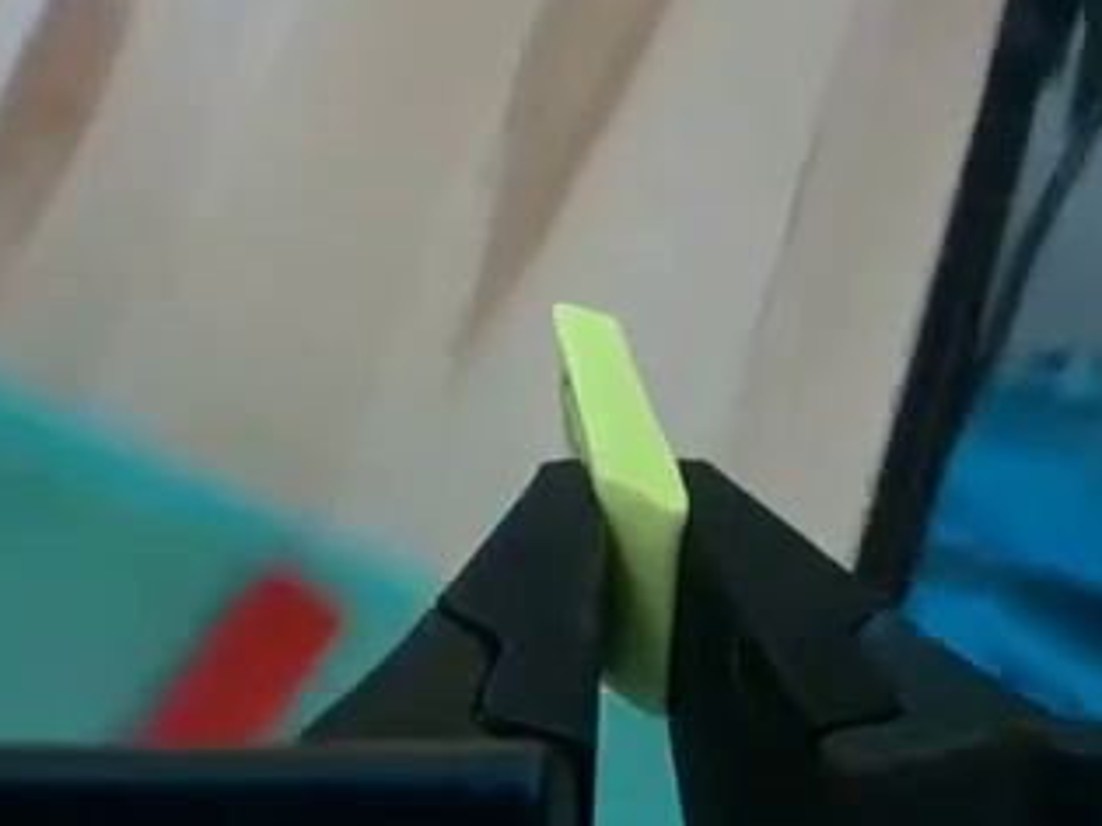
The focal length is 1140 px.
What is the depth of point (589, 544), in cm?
8.6
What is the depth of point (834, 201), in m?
0.309
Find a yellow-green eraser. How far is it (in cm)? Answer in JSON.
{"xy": [617, 463], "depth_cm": 10.0}
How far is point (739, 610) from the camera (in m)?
0.074
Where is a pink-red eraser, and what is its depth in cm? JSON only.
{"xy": [246, 659], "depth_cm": 23.5}
